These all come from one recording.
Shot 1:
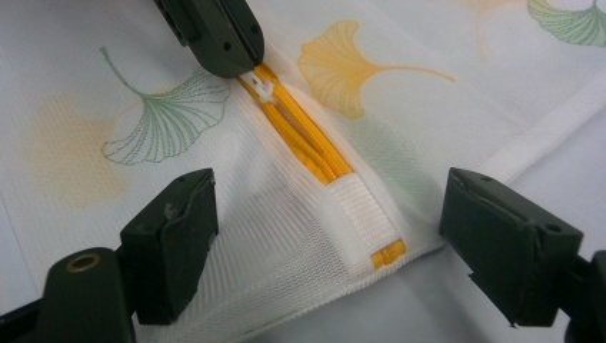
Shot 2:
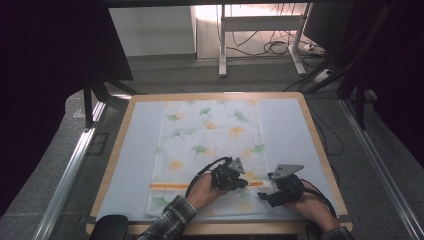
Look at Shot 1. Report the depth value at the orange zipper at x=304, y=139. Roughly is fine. 113 mm
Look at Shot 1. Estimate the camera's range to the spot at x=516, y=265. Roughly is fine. 63 mm
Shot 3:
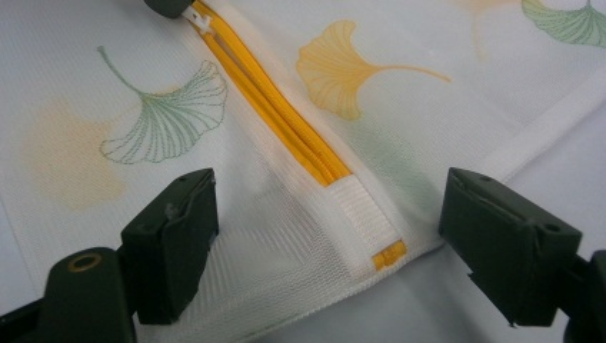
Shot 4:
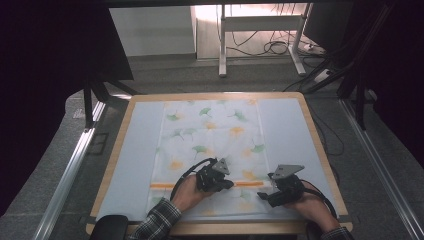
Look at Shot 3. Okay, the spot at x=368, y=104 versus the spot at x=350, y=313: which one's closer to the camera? the spot at x=350, y=313
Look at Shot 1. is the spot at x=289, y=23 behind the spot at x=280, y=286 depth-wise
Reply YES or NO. YES
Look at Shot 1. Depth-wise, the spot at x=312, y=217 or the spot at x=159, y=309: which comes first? the spot at x=159, y=309
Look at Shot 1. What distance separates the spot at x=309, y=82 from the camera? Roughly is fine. 128 mm
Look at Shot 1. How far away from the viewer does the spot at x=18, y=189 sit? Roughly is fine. 111 mm
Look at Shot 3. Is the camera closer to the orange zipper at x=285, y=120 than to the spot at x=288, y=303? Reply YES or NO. NO
